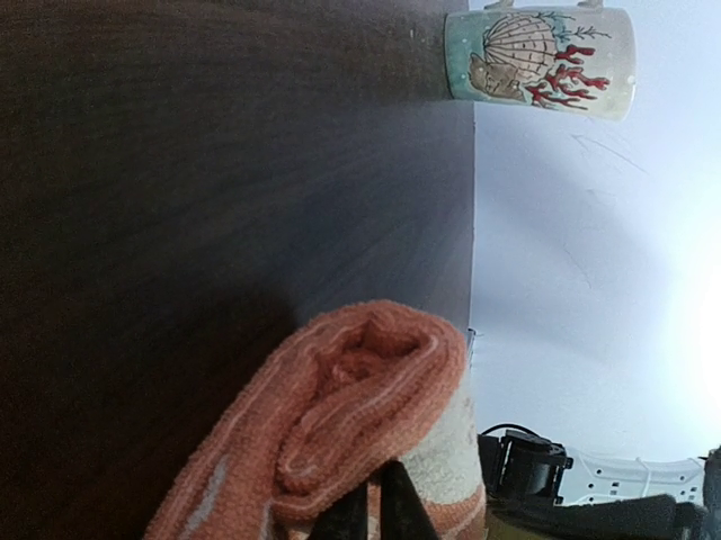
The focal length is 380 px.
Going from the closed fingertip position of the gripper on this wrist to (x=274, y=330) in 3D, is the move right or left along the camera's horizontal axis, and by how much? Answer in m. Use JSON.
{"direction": "left", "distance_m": 0.026}

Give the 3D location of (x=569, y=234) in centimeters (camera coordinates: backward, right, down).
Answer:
(-46.7, 27.2, -6.3)

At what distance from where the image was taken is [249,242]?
0.08 m

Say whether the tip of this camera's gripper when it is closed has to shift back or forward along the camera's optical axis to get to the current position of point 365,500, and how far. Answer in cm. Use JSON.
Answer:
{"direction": "back", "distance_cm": 2.0}

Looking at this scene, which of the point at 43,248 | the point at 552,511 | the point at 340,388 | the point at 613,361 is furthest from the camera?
the point at 613,361

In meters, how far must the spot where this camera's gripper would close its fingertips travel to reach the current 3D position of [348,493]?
0.02

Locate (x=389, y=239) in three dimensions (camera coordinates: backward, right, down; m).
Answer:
(-0.168, 0.009, -0.019)

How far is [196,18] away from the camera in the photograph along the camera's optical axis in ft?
0.18

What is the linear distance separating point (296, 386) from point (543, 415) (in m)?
0.66

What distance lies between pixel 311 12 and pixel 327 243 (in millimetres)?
70

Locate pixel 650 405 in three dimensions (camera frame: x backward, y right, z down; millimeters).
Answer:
(-527, 503, 223)

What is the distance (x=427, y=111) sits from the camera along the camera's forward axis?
20.8 centimetres

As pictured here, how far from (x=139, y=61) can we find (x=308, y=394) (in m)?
0.08

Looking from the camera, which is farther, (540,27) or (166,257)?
(540,27)

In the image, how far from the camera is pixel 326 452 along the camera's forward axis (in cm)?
7.4

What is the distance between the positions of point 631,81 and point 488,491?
0.43m

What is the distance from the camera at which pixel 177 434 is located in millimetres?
65

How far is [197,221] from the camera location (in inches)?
2.63

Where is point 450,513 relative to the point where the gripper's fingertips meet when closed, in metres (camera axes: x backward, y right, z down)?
(-0.003, 0.023, 0.016)

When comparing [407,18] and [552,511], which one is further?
[407,18]

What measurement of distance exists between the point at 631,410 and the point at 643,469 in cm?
27.1

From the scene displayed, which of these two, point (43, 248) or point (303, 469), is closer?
point (43, 248)

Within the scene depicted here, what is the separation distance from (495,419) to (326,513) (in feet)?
2.18

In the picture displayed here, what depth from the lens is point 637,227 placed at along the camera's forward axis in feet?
1.40

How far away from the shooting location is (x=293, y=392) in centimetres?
8.4

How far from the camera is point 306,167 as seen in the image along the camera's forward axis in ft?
0.33

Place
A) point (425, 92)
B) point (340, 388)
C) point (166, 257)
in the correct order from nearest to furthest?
point (166, 257), point (340, 388), point (425, 92)
